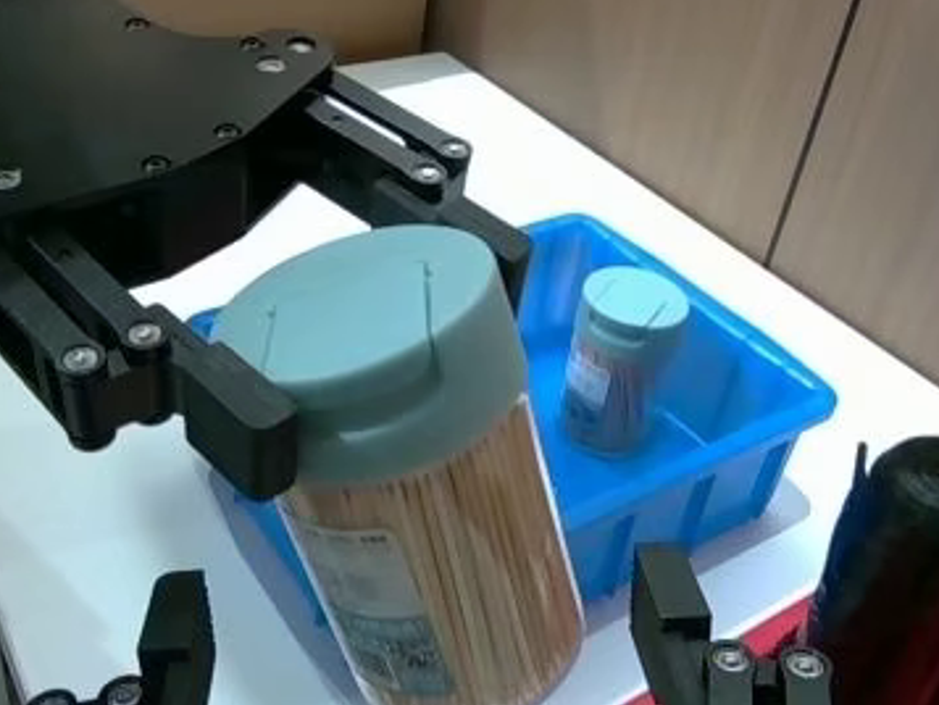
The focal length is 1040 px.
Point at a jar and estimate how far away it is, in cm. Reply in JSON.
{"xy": [422, 519], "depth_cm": 16.2}
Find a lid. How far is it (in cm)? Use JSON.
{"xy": [387, 335], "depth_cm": 15.5}
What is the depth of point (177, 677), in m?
0.144
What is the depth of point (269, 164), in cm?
20.8
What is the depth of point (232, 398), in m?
0.149
